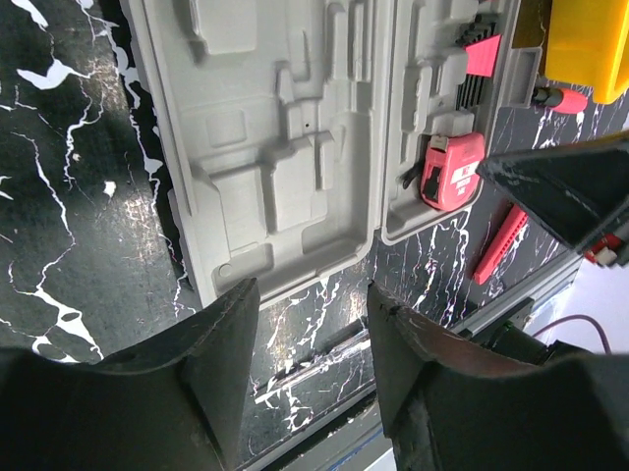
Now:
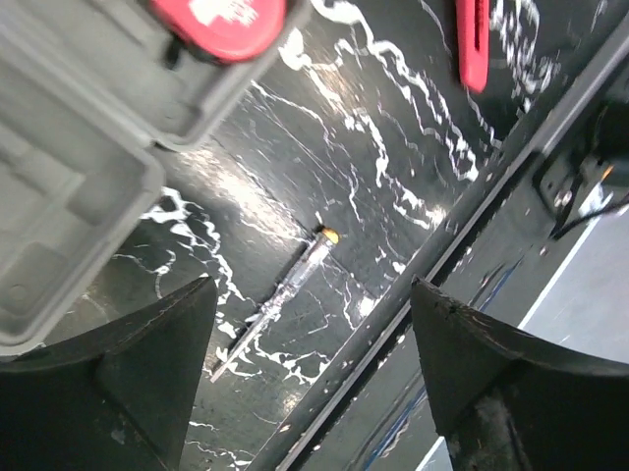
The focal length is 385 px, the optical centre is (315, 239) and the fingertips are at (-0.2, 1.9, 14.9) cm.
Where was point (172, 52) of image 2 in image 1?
[408, 176]
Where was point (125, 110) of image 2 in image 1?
[381, 201]
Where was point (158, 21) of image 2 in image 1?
[419, 155]
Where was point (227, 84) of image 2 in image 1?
[422, 218]
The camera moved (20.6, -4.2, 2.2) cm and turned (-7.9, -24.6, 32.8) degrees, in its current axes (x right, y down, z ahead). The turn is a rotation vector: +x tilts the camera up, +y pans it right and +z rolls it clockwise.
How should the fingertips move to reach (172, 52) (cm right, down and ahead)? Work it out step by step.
In image 1: (408, 176)
Lens distortion: small
Without the rotation = (408, 176) rotated by (7.9, 24.6, -32.8) degrees = (531, -2)
Shift in x = 531 - 172 = 359 px
Pixels from centre = 531 - 315 = 216 px
Depth = (focal length * move right - pixels from centre * move ahead) / shift = (385 * 20.6 - 216 * 2.2) / 359 = (7931 - 475.2) / 359 = 7455.8 / 359 = 20.8 cm
Right of the camera: about -7.9 cm
Down from the camera: about -10.2 cm
From the fingertips = (right, down, depth) - fingertips = (-7.9, -10.2, 20.8) - (-0.2, 1.9, 14.9) = (-7.7, -12.1, 5.9) cm
Between the fingers? no
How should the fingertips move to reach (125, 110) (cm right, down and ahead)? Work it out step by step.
In image 1: (381, 201)
Lens distortion: small
Without the rotation = (381, 201) rotated by (7.9, 24.6, -32.8) degrees = (515, 48)
Shift in x = 515 - 125 = 390 px
Pixels from centre = 515 - 315 = 200 px
Depth = (focal length * move right - pixels from centre * move ahead) / shift = (385 * 20.6 - 200 * 2.2) / 390 = (7931 - 440) / 390 = 7491 / 390 = 19.2 cm
Right of the camera = (x - centre x) * depth / focal length = (125 - 315) * 19.2 / 385 = -9.5 cm
Down from the camera = (y - centre y) * depth / focal length = (110 - 239) * 19.2 / 385 = -6.4 cm
From the fingertips = (right, down, depth) - fingertips = (-9.5, -6.4, 19.2) - (-0.2, 1.9, 14.9) = (-9.3, -8.3, 4.3) cm
Between the fingers? no
